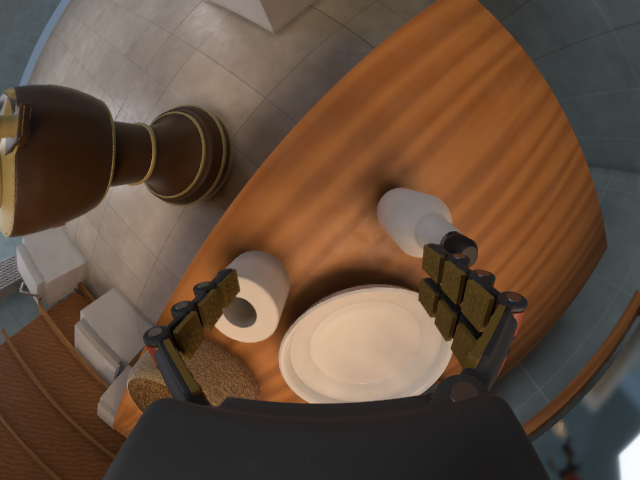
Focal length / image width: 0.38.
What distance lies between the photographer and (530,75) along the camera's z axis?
0.25 meters

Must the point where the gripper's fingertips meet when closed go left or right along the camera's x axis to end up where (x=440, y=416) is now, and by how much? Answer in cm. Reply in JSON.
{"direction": "right", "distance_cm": 1.9}

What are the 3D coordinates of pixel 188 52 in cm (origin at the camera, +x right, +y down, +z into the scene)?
(-78.2, -111.5, 98.1)

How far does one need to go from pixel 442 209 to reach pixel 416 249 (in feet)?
0.16

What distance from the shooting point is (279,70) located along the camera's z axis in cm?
102.6

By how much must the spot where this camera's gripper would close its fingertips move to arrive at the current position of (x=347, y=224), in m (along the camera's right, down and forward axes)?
(0.033, -0.049, 0.180)

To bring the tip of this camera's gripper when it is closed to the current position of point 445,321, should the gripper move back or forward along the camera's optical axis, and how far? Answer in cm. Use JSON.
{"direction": "back", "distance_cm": 4.5}

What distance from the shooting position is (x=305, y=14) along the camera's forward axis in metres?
0.92

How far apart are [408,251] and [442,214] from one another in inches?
2.08

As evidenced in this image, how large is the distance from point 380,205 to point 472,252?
0.570 feet

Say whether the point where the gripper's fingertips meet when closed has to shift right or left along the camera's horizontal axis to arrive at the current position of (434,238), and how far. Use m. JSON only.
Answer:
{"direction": "right", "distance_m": 0.087}

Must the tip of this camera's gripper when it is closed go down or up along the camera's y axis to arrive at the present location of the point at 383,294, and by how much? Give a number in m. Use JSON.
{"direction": "down", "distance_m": 0.055}

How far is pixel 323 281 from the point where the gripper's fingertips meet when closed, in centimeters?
21.1

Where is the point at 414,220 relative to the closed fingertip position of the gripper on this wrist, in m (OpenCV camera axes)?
(0.083, -0.045, 0.050)

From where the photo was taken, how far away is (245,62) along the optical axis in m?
1.01

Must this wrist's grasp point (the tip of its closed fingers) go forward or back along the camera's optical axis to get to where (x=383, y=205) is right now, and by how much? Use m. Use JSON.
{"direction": "forward", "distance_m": 0.128}

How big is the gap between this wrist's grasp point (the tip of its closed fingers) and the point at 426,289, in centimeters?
6.8

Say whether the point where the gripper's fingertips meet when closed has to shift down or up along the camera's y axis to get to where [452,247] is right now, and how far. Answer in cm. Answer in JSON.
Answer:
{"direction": "up", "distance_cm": 2.1}

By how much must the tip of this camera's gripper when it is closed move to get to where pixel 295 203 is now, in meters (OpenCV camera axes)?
(-0.041, -0.079, 0.175)

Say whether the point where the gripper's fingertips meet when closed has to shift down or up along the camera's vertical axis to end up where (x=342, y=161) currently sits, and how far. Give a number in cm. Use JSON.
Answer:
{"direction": "up", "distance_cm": 13.5}
